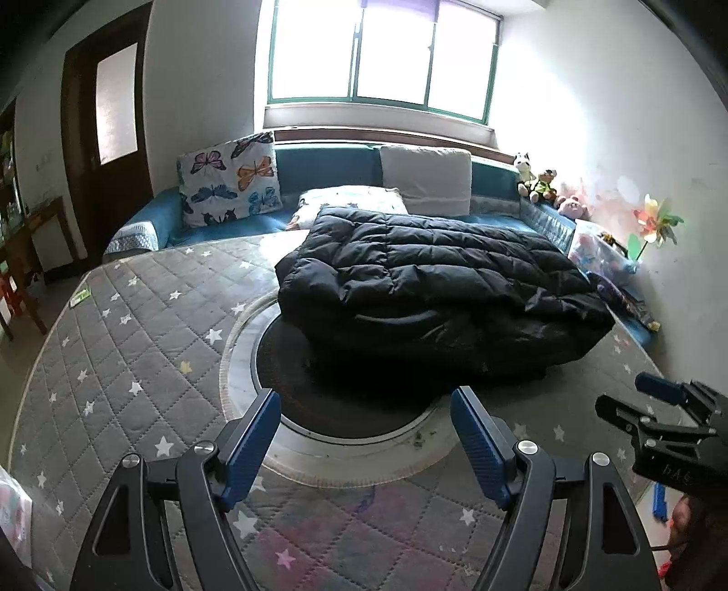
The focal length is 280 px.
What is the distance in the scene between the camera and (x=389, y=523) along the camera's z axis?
188 millimetres

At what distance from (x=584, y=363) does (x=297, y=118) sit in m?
2.42

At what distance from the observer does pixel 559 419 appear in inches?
10.81

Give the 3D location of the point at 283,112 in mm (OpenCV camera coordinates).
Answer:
(-663, -1628, 1793)

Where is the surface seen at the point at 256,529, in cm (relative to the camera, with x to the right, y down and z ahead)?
(-8.8, 17.5, 16.8)

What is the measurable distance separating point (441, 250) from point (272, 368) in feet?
0.79

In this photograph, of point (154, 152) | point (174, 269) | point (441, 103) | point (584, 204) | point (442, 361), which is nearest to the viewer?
point (442, 361)

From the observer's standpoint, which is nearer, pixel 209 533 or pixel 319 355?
pixel 209 533

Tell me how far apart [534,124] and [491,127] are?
0.64 m

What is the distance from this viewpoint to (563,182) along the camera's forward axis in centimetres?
170.1

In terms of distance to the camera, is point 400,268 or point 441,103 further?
point 441,103

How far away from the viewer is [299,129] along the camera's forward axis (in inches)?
64.86

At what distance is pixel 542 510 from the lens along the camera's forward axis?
0.155ft

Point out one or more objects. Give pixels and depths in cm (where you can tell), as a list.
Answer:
- green-framed window (382, 55)
- jacket (437, 282): 29.5 cm
- sofa (328, 164): 153.2 cm
- dark wooden door (109, 150)
- mattress (137, 364): 25.9 cm
- round disc (291, 364): 30.8 cm

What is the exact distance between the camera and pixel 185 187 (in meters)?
1.20

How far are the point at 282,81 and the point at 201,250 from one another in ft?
7.44

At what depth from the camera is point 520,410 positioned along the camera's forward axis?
0.940 feet

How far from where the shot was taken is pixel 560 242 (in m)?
1.64
